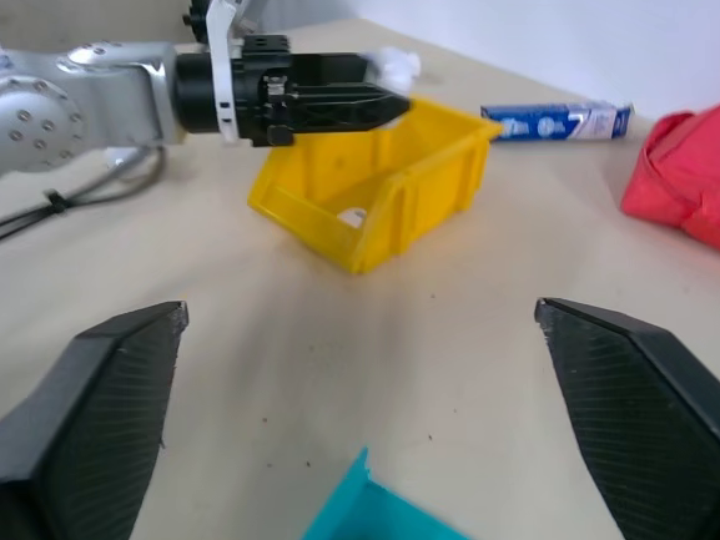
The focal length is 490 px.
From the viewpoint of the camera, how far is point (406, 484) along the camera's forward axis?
25.0cm

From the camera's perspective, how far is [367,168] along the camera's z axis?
47.8 centimetres

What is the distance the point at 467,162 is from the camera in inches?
15.66

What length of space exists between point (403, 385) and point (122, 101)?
23.2 cm

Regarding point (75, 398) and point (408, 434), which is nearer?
point (75, 398)

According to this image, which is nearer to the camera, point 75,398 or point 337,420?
point 75,398

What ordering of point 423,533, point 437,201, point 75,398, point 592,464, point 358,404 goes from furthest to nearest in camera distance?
point 437,201, point 358,404, point 423,533, point 592,464, point 75,398

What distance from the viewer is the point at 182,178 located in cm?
47.3

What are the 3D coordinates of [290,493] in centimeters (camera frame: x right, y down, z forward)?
(-3.5, 11.3, 24.7)

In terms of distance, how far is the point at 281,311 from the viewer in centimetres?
34.1

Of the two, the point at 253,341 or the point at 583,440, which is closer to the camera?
the point at 583,440

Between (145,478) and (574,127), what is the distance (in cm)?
58.5

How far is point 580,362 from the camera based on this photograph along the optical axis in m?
0.089

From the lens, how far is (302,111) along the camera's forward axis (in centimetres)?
28.1

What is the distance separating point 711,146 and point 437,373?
322 millimetres

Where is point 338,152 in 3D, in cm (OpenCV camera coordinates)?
(-1.9, -10.4, 44.0)

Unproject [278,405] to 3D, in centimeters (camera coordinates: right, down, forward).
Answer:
(-4.7, 7.9, 28.3)

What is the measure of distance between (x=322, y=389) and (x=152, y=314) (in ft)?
0.712

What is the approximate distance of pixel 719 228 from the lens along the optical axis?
0.399 m

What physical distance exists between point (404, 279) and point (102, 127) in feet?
0.735

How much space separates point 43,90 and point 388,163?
313mm

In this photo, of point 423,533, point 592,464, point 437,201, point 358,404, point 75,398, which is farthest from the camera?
point 437,201

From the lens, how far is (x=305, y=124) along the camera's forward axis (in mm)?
287
